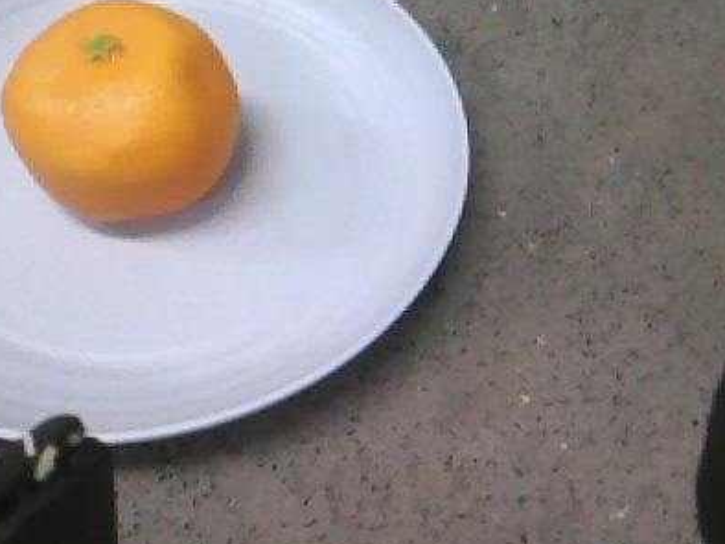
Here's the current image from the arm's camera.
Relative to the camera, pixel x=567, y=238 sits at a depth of 32.8 cm.
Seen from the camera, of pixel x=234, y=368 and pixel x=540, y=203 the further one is pixel x=540, y=203.
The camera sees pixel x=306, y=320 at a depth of 29.4 cm.
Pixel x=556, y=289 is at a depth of 31.6 cm.
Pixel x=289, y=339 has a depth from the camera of 28.9 cm.
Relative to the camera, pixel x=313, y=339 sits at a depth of 28.5 cm.
